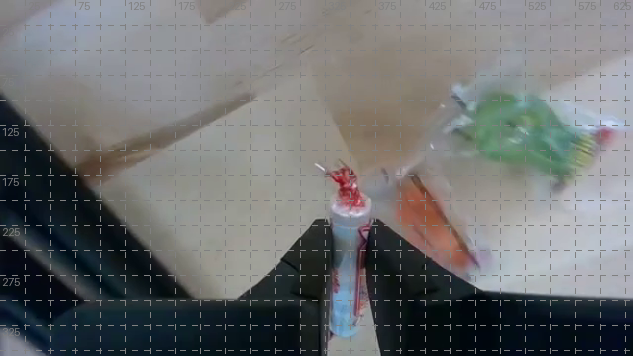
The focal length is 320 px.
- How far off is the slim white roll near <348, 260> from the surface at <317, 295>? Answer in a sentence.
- Going straight from the surface at <317, 295> to the slim white roll near <348, 260> covers 1.5 inches.
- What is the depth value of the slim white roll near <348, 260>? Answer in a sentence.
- The slim white roll near <348, 260> appears at a camera distance of 3.9 inches.
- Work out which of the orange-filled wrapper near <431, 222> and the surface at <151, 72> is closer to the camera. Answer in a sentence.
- Between the orange-filled wrapper near <431, 222> and the surface at <151, 72>, the one more in the foreground is the surface at <151, 72>.
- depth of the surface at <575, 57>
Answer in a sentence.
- From the viewpoint of this photo, the surface at <575, 57> is 4.3 inches away.
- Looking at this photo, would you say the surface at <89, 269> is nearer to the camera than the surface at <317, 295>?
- No.
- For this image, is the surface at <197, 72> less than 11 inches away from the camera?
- Yes.
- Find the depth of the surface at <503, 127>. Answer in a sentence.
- The estimated depth of the surface at <503, 127> from the camera is 4.7 inches.
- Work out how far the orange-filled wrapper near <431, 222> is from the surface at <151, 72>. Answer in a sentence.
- Measured point to point, the orange-filled wrapper near <431, 222> and the surface at <151, 72> are 5.1 inches apart.
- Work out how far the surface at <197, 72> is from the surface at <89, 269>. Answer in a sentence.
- The real-world distance between the surface at <197, 72> and the surface at <89, 269> is approximately 4.5 inches.
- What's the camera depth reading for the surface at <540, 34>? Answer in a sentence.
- The surface at <540, 34> lies at roughly 4.2 inches from the camera.
